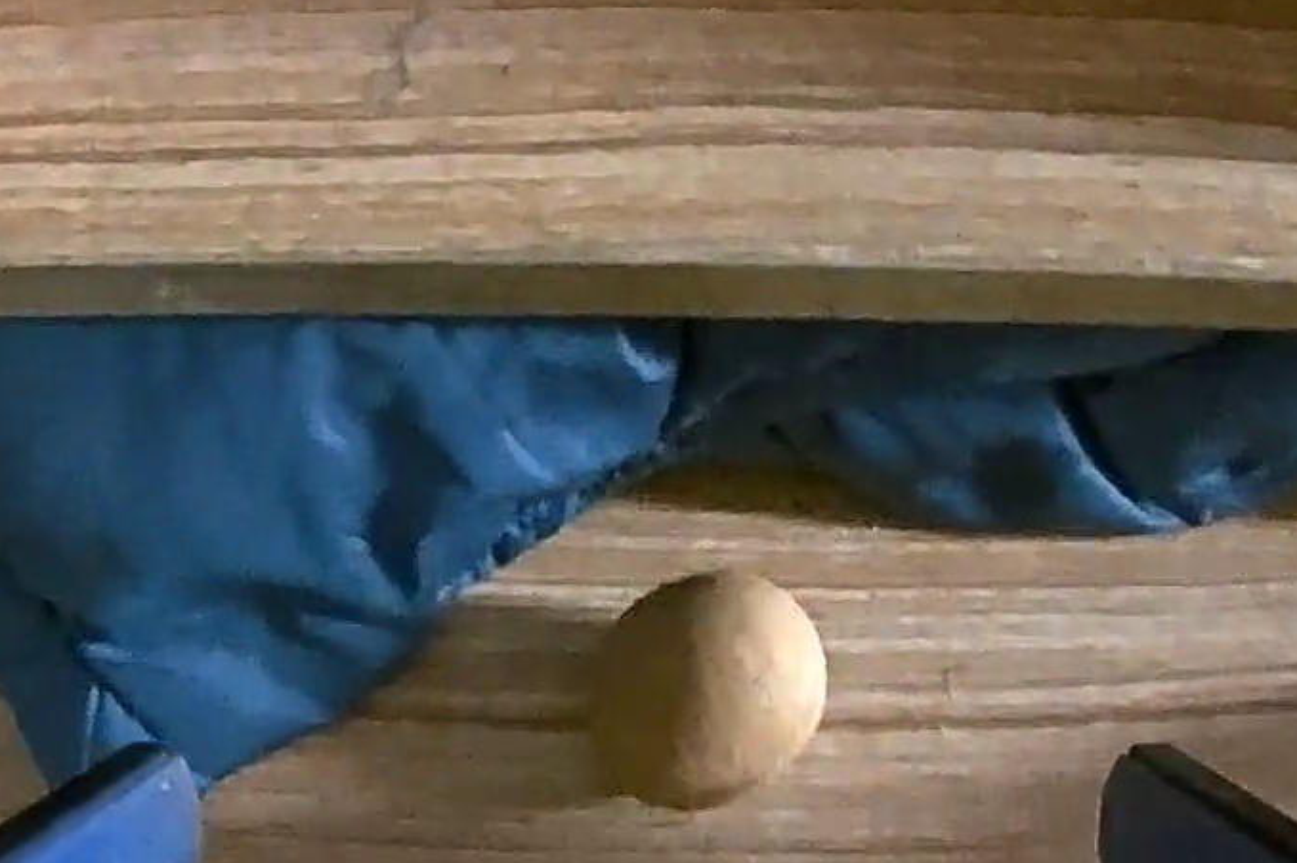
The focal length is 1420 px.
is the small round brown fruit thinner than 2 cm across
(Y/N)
N
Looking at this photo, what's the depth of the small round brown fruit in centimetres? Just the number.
15.9
